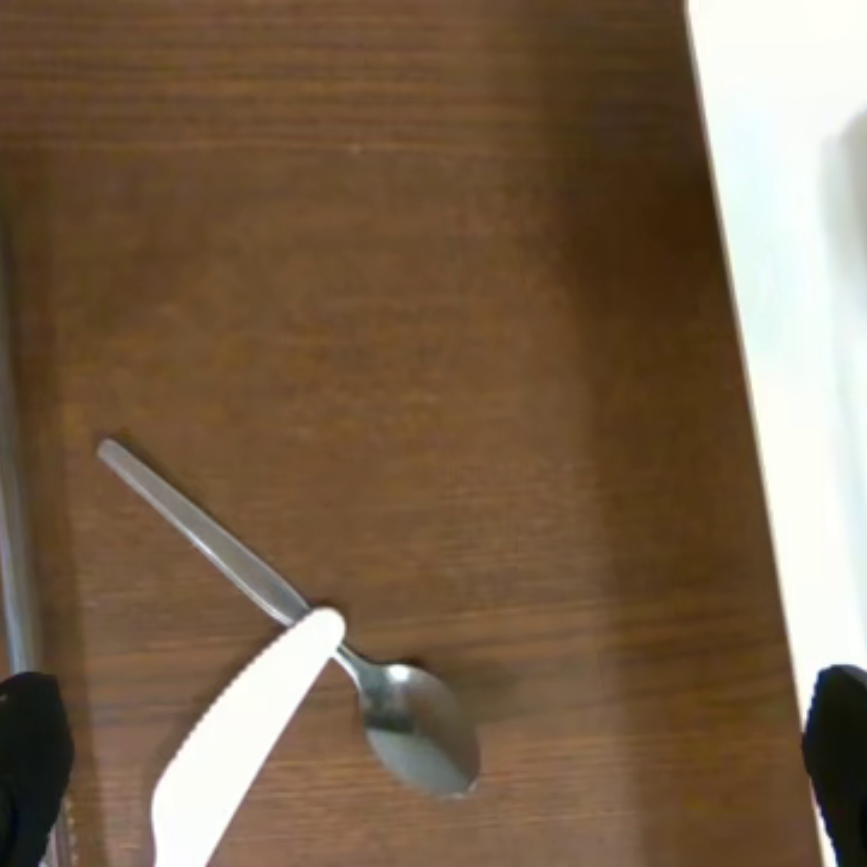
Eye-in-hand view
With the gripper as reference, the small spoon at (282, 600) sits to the left.
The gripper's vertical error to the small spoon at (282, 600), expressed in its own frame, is 69 mm down.
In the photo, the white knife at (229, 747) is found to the left of the gripper.
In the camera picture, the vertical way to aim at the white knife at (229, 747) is down.
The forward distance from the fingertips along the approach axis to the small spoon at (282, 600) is 110 mm.
